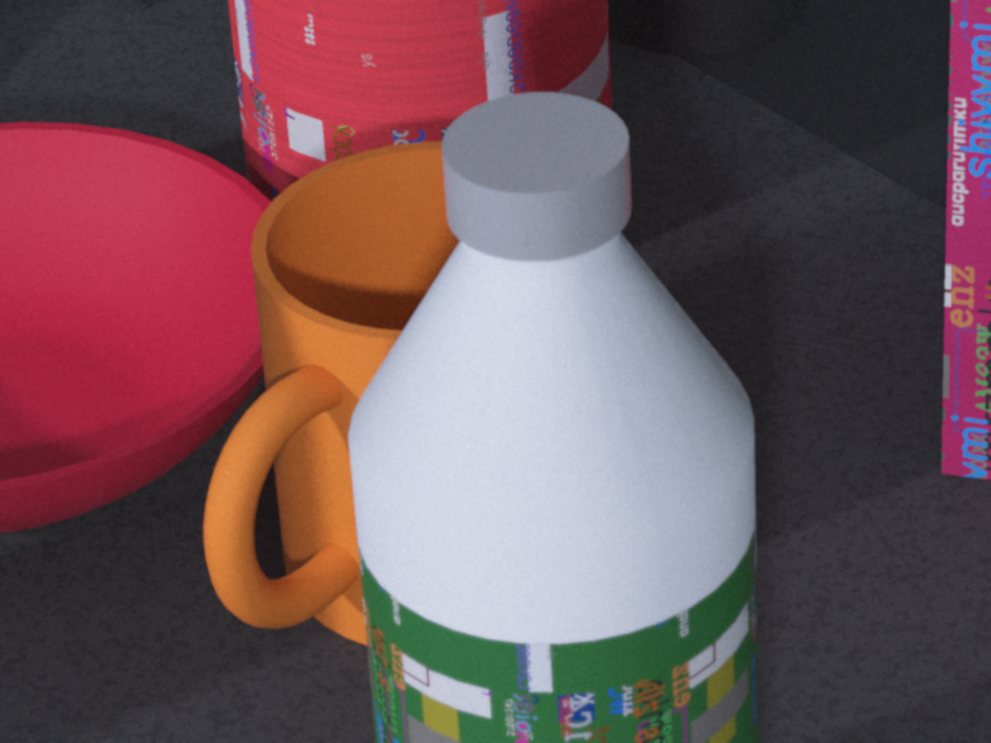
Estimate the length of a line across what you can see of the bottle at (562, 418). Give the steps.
Real size: about 6.7 cm
Edges: (351, 422), (752, 415)
Size in pixels = sqrt((752 - 351)^2 + (422 - 415)^2) = 401 px
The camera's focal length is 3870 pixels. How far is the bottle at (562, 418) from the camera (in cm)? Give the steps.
Distance from the camera = focal length * real size / size in pixels = 3870 * 6.7 / 401 = 64.7 cm
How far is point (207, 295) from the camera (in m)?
0.891
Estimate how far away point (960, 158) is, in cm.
79.9
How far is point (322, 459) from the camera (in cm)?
78.9
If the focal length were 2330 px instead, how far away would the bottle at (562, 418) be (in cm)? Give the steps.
Distance from the camera = focal length * real size / size in pixels = 2330 * 6.7 / 401 = 38.9 cm
